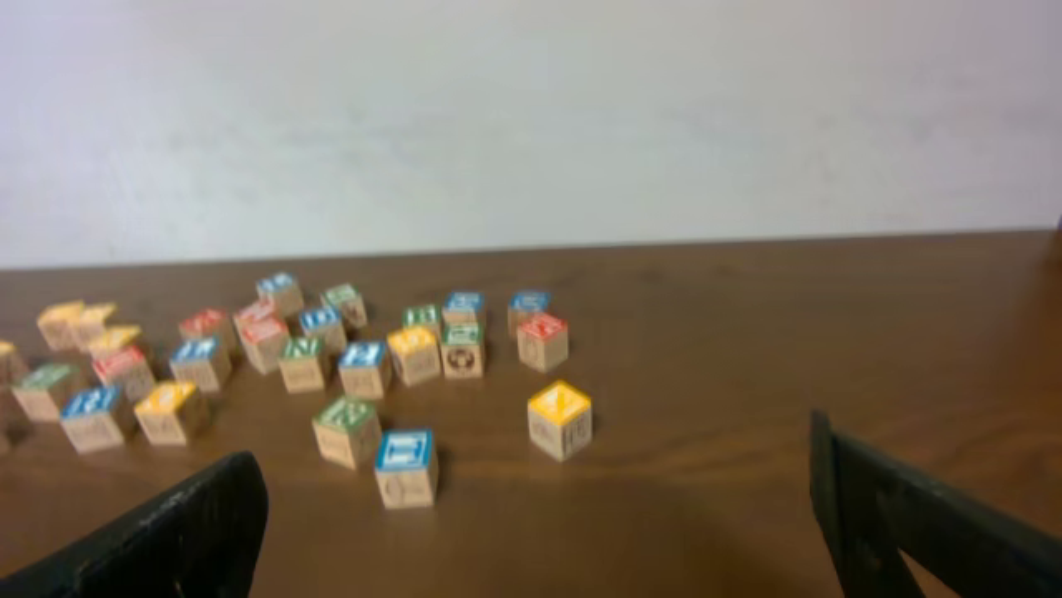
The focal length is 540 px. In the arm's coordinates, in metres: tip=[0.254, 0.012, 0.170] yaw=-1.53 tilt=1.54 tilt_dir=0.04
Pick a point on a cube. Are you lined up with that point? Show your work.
Cube: at (407, 462)
Spot straight below the gripper: below the image
Offset right in the image ≈ -0.076 m
Offset up in the image ≈ 0.162 m
Image right, in the arm's axes = (cos(yaw), sin(yaw)) = (cos(-1.53), sin(-1.53)) = (0.041, -0.999)
Image up, in the arm's axes = (-sin(yaw), cos(yaw)) = (0.999, 0.041)
Move = offset right × image right + offset up × image up = -0.076 × (0.041, -0.999) + 0.162 × (0.999, 0.041) = (0.159, 0.083) m
Target = tip + move = (0.254, 0.012) + (0.159, 0.083) = (0.413, 0.095) m
Distance to move = √(0.159² + 0.083²) = 0.179 m
Lined up (within 0.02 m)? 0.179 ≥ 0.02, so no
